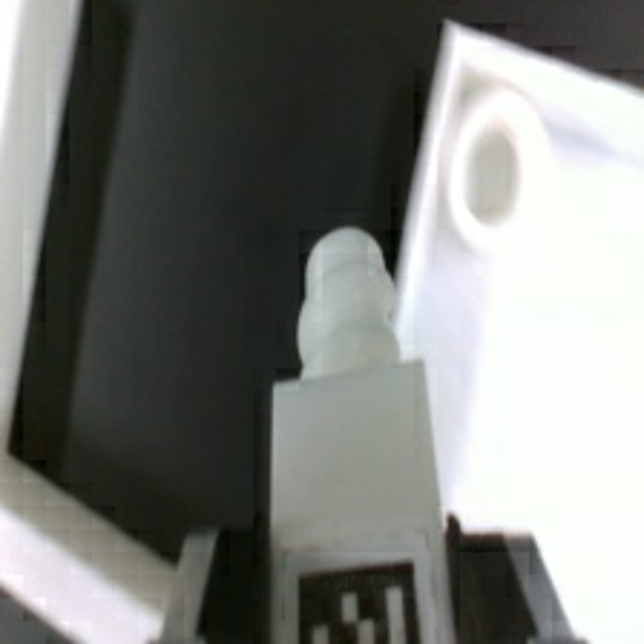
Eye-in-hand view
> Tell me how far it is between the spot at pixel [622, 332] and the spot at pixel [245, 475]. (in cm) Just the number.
16.8
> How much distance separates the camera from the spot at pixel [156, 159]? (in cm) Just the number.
22.7
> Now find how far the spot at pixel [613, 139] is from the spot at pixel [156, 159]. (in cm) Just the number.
20.6
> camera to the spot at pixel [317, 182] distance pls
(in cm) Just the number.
21.0
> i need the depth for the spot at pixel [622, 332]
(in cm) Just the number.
18.7
